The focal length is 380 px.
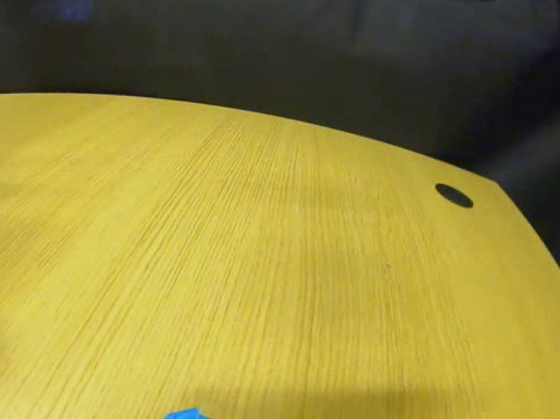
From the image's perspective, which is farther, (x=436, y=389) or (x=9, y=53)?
(x=9, y=53)

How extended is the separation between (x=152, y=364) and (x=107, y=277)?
7.8 centimetres

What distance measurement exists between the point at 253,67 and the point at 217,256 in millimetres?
423

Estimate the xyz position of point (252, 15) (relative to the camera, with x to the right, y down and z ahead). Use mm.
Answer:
(-18, -349, 496)

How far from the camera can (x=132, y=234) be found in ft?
0.843

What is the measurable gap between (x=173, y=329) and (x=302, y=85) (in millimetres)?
495

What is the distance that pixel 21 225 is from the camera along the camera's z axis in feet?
0.785

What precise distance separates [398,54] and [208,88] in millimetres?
319

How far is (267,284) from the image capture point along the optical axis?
0.240 m

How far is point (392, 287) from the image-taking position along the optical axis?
10.56 inches

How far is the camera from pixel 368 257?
295 mm

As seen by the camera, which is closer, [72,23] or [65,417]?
[65,417]

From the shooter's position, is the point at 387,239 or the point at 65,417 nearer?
the point at 65,417

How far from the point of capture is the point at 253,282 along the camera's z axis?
0.781 feet

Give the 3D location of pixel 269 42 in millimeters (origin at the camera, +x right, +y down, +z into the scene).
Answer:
(2, -302, 522)

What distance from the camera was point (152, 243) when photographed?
0.827 ft

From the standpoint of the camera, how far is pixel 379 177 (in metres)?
0.456

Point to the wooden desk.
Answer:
[242, 250]
